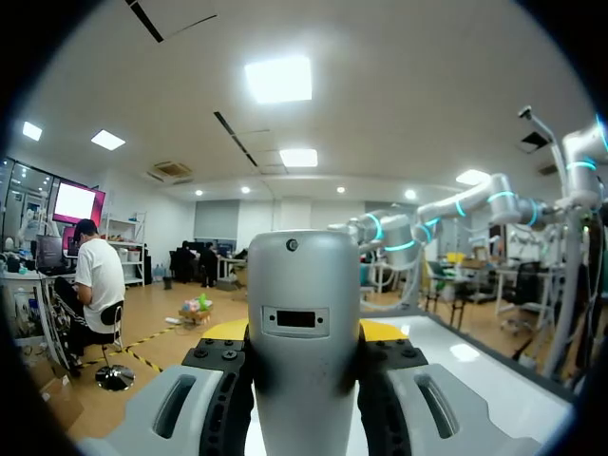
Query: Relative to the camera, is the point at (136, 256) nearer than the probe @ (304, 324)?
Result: No.
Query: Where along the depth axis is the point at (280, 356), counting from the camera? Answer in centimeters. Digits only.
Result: 7.0
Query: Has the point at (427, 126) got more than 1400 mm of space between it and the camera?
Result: Yes.
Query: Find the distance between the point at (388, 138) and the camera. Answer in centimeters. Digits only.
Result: 251.4
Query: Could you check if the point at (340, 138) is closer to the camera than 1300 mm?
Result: No.
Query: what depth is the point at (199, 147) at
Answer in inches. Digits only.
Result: 107.1
